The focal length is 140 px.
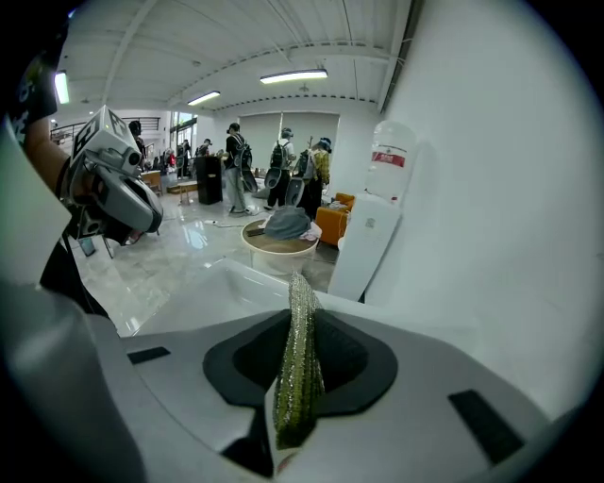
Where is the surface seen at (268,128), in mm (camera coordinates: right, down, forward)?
(-1153, -3803, 4038)

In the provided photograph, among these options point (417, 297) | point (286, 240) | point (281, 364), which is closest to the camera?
point (281, 364)

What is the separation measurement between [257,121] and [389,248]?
18.679 ft

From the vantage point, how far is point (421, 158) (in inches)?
24.55

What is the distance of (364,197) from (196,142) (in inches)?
281.12

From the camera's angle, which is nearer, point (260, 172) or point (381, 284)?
point (381, 284)

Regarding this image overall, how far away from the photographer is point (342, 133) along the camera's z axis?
3349 millimetres

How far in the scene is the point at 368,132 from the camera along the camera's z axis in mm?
3074

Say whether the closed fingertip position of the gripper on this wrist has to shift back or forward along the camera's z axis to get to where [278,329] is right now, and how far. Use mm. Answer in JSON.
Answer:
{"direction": "back", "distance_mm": 20}

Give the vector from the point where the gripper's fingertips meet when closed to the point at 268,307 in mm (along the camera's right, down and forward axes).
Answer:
(-40, 40, 78)

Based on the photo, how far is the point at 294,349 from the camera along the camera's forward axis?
0.09 metres

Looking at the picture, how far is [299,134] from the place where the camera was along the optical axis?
381.8 centimetres

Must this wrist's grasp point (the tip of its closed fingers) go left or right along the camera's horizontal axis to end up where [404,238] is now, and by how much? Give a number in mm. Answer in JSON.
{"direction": "right", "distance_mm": 591}

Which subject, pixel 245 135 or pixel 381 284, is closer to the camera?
pixel 381 284

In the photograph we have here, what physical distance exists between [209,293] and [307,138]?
4.83 m

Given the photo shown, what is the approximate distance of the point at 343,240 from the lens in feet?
3.55

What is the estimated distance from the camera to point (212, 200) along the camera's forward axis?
3281mm

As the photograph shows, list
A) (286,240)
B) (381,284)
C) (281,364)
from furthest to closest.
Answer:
1. (286,240)
2. (381,284)
3. (281,364)

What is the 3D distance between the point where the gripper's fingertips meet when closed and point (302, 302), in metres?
0.008

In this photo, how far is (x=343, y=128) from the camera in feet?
10.75

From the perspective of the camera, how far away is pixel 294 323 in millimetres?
100

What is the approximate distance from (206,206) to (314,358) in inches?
155.17

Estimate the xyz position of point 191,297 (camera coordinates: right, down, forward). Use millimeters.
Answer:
(-151, 77, 157)

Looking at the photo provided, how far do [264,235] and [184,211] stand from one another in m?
2.94

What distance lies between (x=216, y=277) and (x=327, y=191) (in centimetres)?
429.9

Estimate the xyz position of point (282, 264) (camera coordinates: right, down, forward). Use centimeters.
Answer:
(-15.4, 18.7, 109.1)

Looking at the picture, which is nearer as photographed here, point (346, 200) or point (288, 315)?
point (288, 315)
